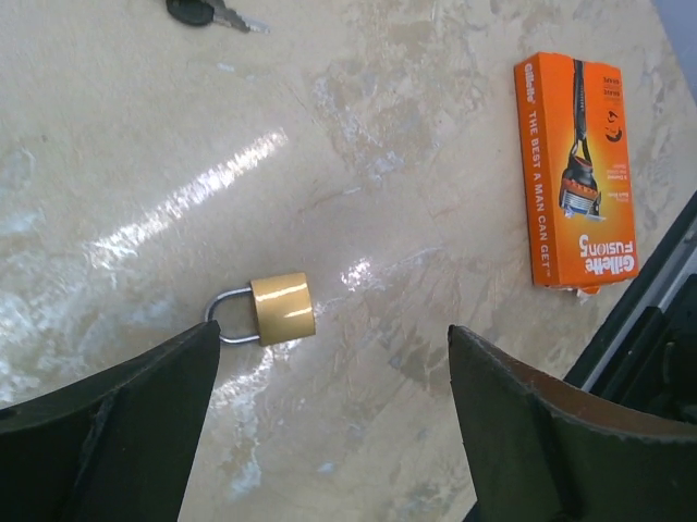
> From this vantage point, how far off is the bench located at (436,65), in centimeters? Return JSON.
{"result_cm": 30}
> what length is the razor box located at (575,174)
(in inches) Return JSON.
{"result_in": 7}
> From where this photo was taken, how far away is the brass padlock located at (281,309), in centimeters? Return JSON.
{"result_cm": 23}
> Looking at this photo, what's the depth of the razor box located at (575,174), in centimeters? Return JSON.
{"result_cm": 32}
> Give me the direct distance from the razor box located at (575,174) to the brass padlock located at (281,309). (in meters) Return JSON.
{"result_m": 0.25}
